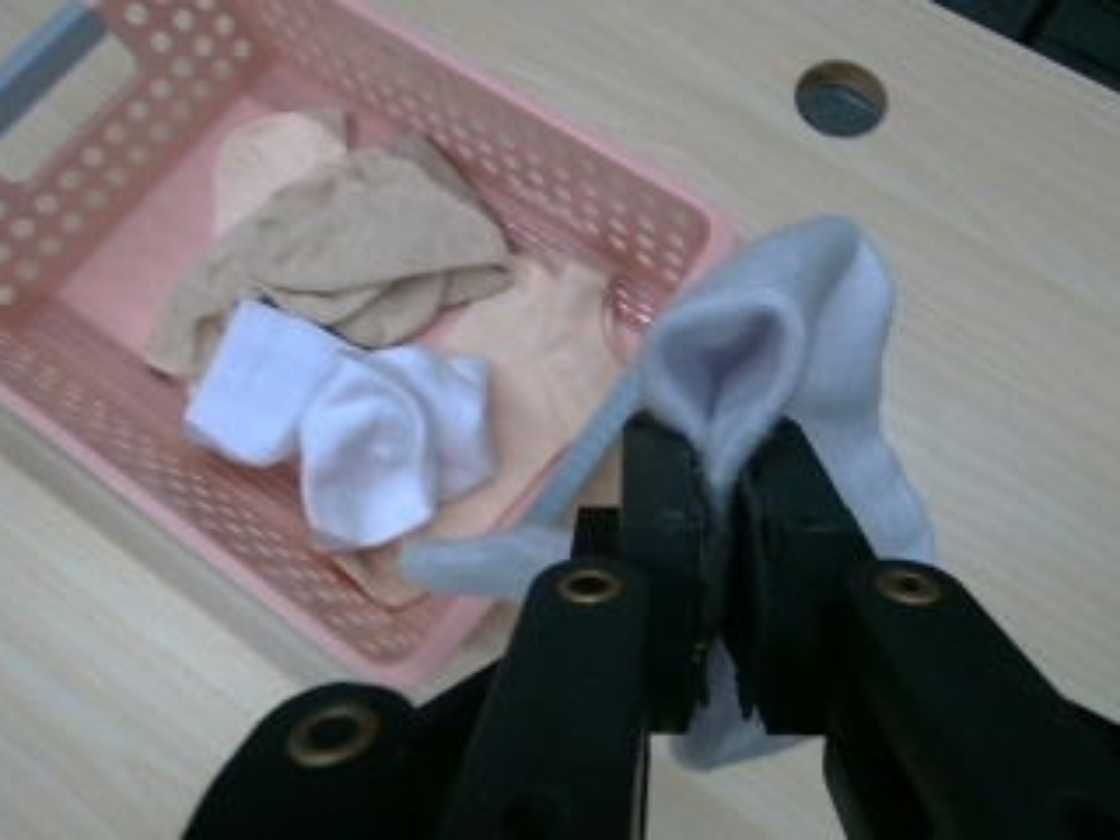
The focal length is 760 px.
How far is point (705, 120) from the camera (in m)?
0.399
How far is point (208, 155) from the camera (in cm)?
39.1
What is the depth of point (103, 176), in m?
0.361
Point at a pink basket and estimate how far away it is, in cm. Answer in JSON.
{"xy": [8, 246], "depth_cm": 34.1}
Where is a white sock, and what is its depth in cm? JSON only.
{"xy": [341, 428], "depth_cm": 29.6}
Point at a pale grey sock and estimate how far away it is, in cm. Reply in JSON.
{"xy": [782, 334], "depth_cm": 9.4}
